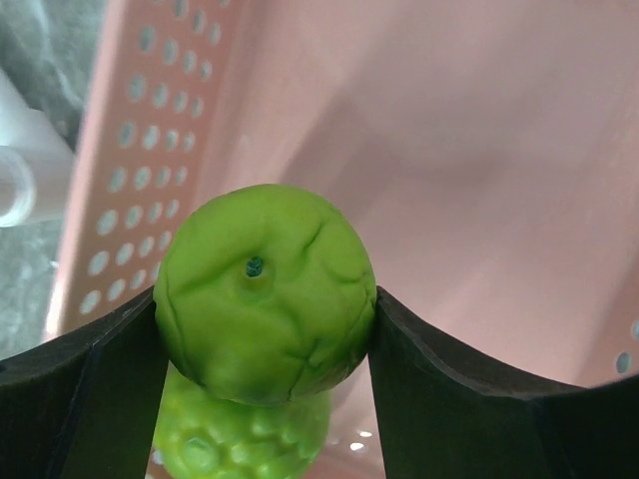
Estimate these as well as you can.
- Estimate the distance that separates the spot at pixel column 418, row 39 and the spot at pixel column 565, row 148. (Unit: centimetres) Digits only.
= 7.5
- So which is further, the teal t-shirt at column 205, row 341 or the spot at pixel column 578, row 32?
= not in frame
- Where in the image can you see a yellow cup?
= no yellow cup visible
